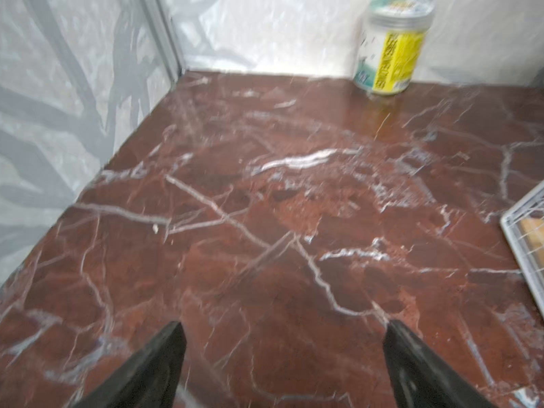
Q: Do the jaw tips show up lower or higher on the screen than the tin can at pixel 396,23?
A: Lower.
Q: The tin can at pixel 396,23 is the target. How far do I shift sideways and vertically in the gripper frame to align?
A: 135 mm right, 144 mm up.
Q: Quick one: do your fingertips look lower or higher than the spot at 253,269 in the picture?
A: Lower.
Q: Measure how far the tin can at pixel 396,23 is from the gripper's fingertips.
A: Approximately 333 mm.
